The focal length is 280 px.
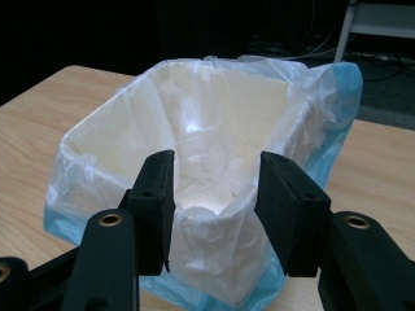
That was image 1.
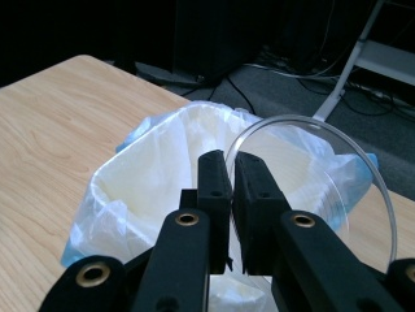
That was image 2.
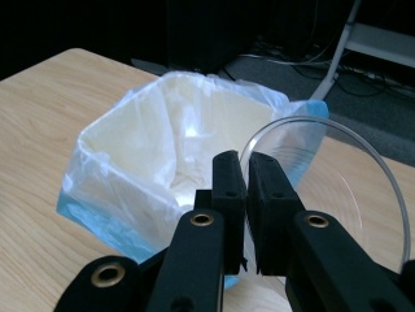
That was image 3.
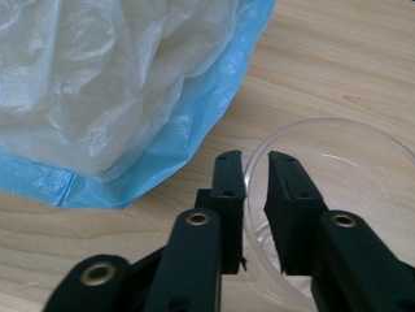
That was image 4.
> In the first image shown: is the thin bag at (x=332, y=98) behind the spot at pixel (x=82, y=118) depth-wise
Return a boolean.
false
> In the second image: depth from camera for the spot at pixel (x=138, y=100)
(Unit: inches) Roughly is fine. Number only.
21
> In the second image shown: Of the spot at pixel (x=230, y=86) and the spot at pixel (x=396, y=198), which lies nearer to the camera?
spot at pixel (x=396, y=198)
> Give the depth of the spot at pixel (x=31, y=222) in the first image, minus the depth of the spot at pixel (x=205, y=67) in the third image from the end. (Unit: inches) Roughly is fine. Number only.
-48
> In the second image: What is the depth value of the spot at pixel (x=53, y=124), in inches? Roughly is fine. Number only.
19
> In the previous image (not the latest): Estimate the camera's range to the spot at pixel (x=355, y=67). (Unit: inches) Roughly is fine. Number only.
75
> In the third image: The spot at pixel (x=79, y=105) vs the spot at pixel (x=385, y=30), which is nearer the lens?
spot at pixel (x=79, y=105)
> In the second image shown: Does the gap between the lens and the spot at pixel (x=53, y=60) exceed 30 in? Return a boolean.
true
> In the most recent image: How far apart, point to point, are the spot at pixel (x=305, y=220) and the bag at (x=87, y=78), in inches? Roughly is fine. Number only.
3
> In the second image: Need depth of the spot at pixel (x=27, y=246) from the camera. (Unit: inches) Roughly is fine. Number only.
13
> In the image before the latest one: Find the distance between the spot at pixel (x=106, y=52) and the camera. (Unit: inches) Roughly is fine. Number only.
54
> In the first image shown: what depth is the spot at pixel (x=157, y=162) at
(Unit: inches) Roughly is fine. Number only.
4
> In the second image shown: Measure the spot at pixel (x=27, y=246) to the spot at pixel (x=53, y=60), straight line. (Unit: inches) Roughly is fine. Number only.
38
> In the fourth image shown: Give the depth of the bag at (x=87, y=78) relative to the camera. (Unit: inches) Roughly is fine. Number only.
3
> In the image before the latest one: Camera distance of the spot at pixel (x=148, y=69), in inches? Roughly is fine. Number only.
66
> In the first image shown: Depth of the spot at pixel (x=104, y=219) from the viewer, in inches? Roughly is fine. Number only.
3
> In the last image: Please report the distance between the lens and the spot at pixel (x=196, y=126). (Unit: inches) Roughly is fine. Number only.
5
